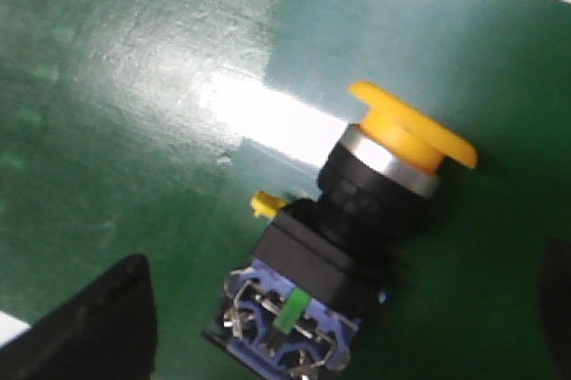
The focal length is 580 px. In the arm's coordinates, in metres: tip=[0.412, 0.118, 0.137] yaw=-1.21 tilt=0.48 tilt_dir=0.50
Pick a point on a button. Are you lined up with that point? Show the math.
Button: at (345, 235)
Spot straight below the gripper: (362, 276)
Gap right in the picture ≈ -0.005 m
Gap up in the picture ≈ 0.009 m
Picture right, in the arm's axes = (cos(yaw), sin(yaw)) = (cos(-1.21), sin(-1.21)) = (0.353, -0.936)
Picture up, in the arm's axes = (-sin(yaw), cos(yaw)) = (0.936, 0.353)
Move = gap right × picture right + gap up × picture up = -0.005 × (0.353, -0.936) + 0.009 × (0.936, 0.353) = (0.007, 0.008) m
New position = tip + move = (0.412, 0.118) + (0.007, 0.008) = (0.419, 0.126) m
Distance to move = √(0.007² + 0.008²) = 0.011 m
Lined up (within 0.02 m)? 0.011 < 0.02, so yes
